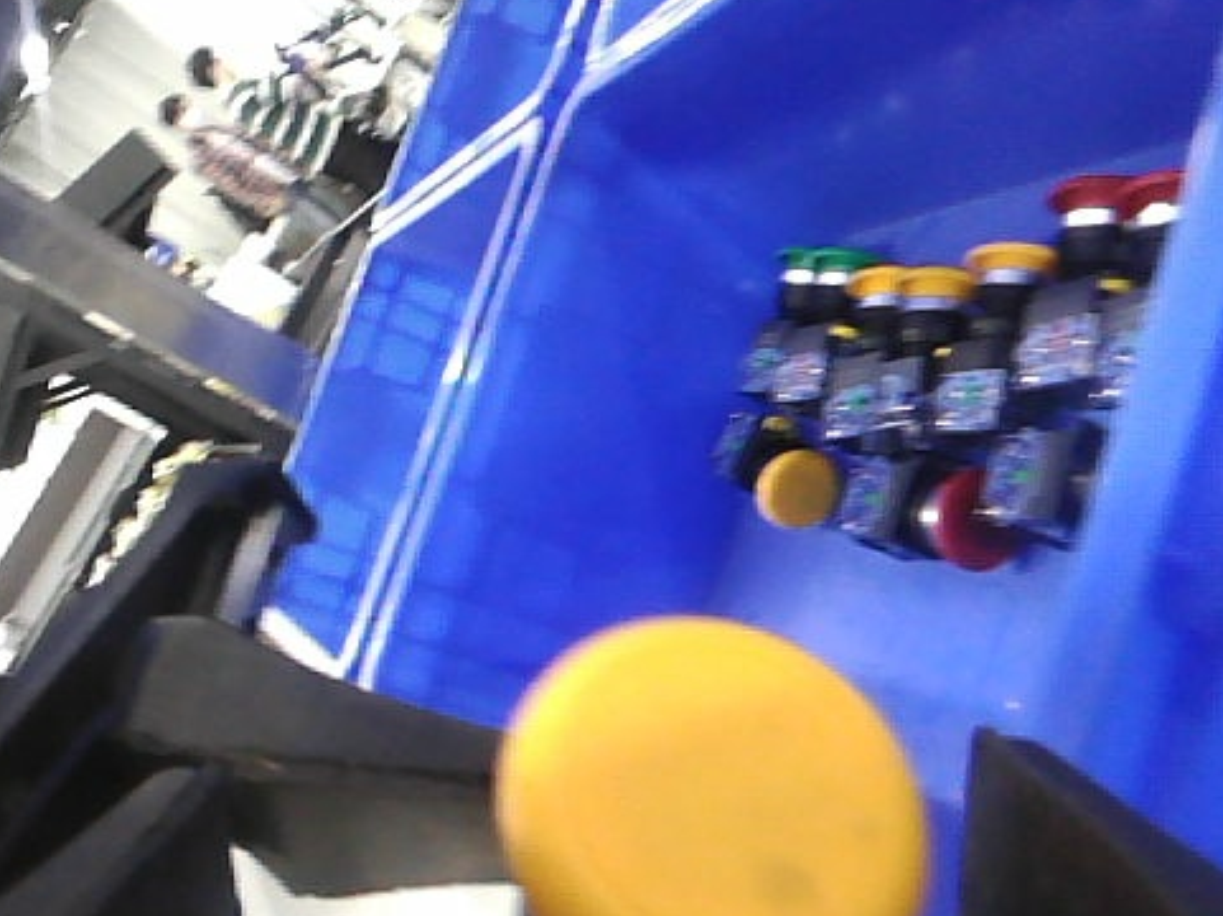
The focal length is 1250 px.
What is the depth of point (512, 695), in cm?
61.1
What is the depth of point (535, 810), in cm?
11.6
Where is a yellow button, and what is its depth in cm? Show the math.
Location: (713, 810)
Endpoints: (529, 908), (895, 742)
Size in the image = √((895 − 529)² + (908 − 742)²) = 402 px
Actual size ≈ 3.8 cm
Distance from the camera = focal length × actual size ÷ size in the image = 1250 × 3.8 ÷ 402 = 11.8 cm
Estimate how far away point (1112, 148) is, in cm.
47.2
